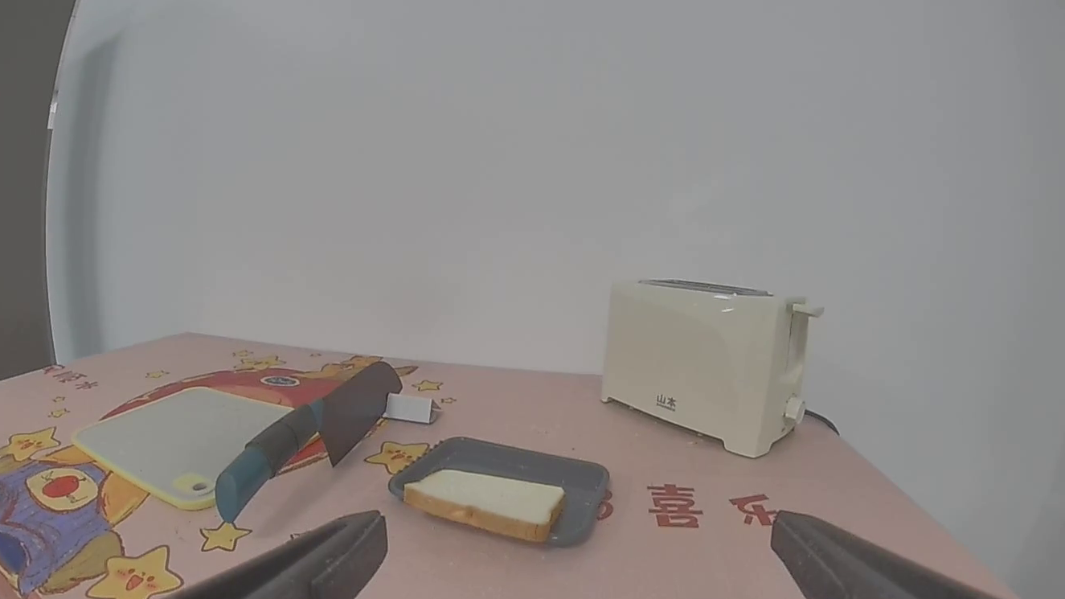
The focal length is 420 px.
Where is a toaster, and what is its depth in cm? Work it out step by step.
Position in the image: (698, 355)
Edge pixels: (693, 430), (719, 284)
Apparent size = √((719 − 693)² + (430 − 284)²) = 148 px
True size ≈ 15.7 cm
Distance from the camera = focal length × true size ÷ apparent size = 420 × 15.7 ÷ 148 = 44.6 cm
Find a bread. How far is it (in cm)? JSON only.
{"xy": [505, 506], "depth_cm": 26.0}
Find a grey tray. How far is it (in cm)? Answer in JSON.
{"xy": [585, 480], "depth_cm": 34.0}
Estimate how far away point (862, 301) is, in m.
0.60
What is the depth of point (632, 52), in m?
0.58
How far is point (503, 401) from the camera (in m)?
0.52
